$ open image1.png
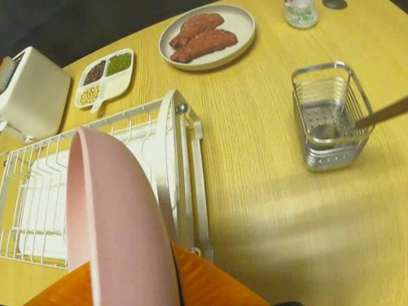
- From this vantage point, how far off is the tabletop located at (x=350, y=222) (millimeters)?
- It's 272 millimeters away.
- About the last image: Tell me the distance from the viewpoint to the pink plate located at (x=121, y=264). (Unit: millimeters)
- Looks like 75 millimeters.
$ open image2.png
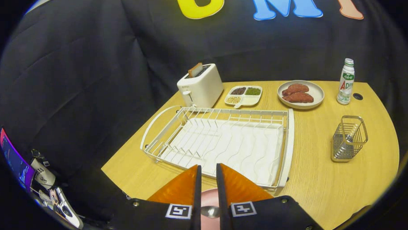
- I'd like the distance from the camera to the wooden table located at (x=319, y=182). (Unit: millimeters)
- 218 millimeters.
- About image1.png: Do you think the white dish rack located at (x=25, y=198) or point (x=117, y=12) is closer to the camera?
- The white dish rack located at (x=25, y=198), I think.
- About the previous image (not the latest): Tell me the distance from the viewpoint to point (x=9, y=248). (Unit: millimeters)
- Estimated at 410 millimeters.
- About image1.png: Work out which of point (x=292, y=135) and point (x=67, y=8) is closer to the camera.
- Point (x=292, y=135) sits closer.
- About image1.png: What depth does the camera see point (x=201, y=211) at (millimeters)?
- The camera is 332 millimeters from point (x=201, y=211).
